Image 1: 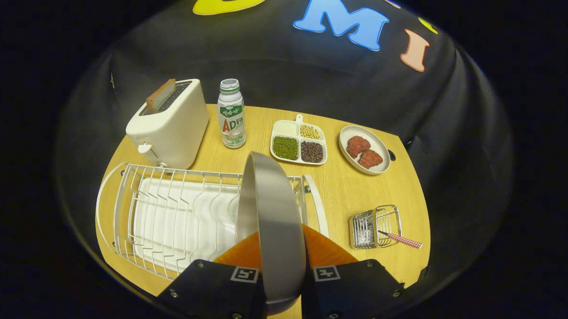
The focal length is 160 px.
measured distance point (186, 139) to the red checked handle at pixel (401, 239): 19.0 inches
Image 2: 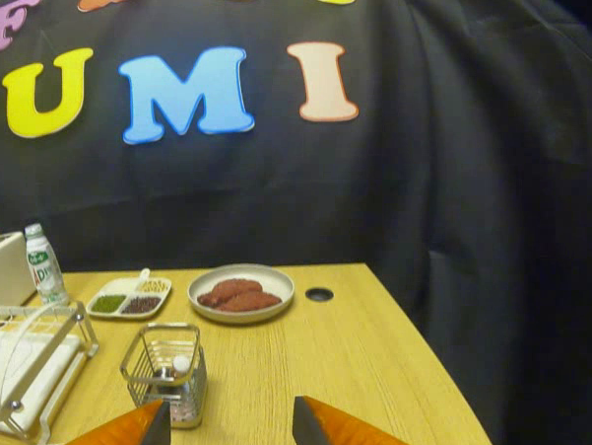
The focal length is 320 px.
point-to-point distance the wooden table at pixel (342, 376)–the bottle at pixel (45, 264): 22.0 inches
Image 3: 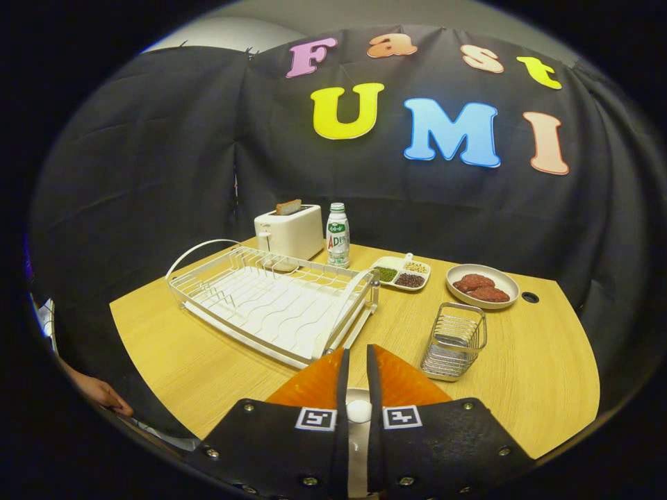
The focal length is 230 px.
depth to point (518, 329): 12.1 inches
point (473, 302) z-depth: 16.2 inches
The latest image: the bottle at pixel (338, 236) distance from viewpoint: 22.9 inches
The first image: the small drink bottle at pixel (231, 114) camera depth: 11.3 inches
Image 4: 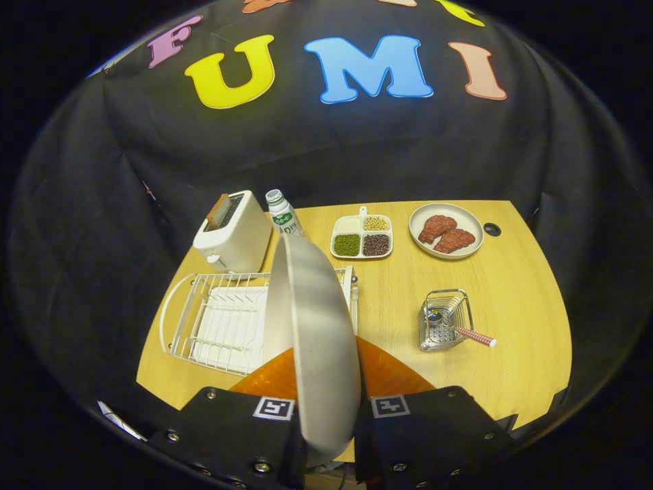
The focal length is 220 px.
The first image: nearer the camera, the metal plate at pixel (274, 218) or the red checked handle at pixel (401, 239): the metal plate
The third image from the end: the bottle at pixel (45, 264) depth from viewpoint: 18.4 inches
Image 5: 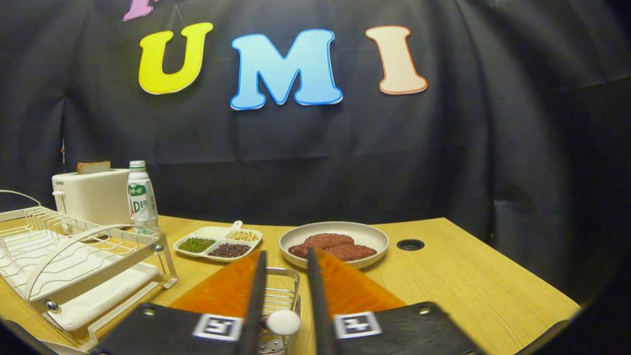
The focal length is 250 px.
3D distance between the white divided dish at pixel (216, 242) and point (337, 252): 8.9 inches
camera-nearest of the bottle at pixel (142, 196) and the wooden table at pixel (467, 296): the wooden table
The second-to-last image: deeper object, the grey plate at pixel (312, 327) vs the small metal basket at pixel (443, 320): the small metal basket
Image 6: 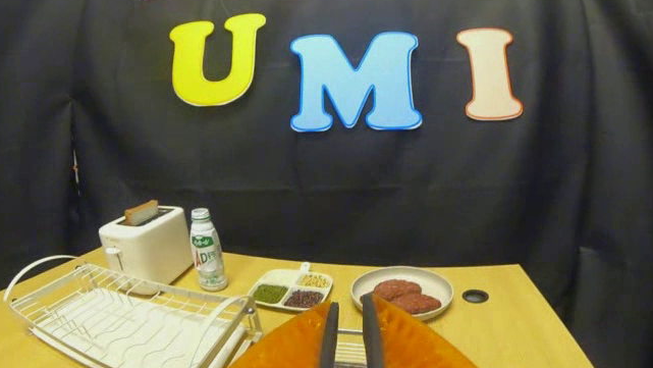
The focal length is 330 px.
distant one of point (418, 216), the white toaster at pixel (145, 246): point (418, 216)
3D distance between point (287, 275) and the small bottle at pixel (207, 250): 7.4 inches
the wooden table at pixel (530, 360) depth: 13.9 inches
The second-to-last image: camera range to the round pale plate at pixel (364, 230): 19.6 inches
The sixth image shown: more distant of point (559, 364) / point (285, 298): point (285, 298)
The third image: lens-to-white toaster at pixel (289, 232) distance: 22.1 inches
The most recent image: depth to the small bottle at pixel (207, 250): 24.3 inches
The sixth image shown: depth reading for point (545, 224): 30.7 inches
